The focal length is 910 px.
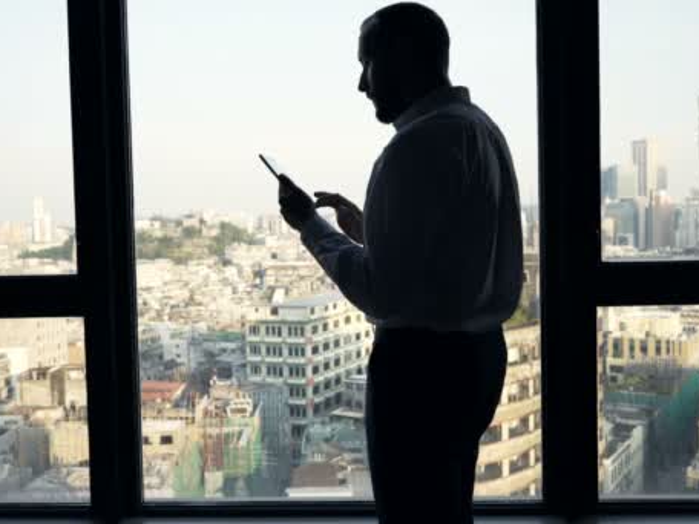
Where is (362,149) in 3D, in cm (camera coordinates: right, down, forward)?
(4, -32, 255)

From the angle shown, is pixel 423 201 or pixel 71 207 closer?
pixel 423 201

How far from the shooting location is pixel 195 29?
256 centimetres

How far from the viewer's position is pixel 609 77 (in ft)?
8.27

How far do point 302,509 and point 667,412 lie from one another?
1.07 metres

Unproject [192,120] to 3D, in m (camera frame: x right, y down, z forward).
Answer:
(-0.44, -0.40, 2.57)

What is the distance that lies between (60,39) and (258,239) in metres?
0.80

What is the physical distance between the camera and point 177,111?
101 inches

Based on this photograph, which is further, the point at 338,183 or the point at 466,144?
the point at 338,183

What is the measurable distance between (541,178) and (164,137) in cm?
107

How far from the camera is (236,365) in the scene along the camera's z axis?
102 inches

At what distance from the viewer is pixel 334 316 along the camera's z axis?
2.55 metres

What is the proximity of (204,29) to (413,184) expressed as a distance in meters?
1.40

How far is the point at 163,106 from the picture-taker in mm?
2578

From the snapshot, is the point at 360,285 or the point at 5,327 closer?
the point at 360,285

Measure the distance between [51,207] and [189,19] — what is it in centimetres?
66

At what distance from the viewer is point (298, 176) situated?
2.56 meters

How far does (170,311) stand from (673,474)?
1500 millimetres

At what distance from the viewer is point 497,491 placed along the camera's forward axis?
102 inches

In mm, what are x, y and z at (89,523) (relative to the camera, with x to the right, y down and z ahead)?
(-737, 742, 2572)

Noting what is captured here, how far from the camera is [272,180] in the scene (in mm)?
2582
